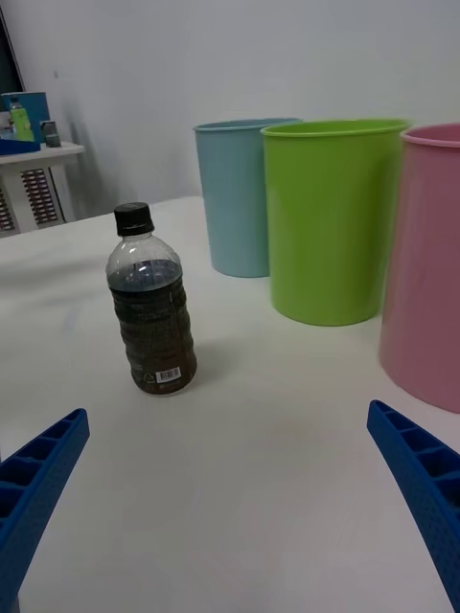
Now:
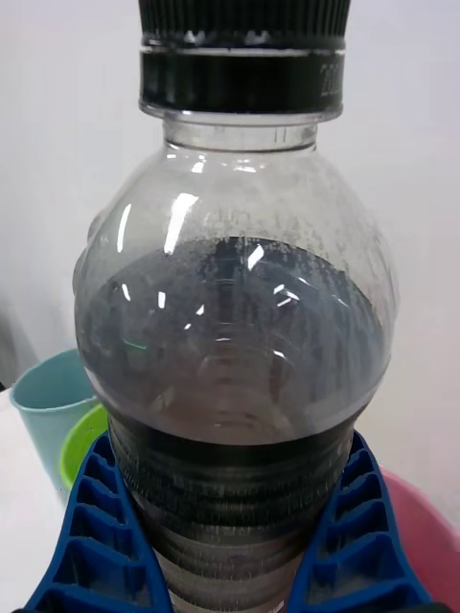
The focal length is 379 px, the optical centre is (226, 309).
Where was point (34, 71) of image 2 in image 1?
out of view
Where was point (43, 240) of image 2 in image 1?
[179, 63]
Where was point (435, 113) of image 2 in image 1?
out of view
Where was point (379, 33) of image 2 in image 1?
out of view
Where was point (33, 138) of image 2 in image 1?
out of view
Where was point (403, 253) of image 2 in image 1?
out of view
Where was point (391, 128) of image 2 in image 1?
out of view
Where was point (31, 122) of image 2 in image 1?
out of view
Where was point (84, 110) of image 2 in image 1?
out of view
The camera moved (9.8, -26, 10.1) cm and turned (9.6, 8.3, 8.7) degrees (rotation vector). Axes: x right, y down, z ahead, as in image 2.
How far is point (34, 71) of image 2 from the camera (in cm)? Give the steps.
In image 1: out of view, so can't triangulate
Estimated depth ≈ 64.8 cm
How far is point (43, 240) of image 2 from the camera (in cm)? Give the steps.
In image 1: (179, 63)
Lens distortion: too large to triangulate
Estimated depth ≈ 89.0 cm
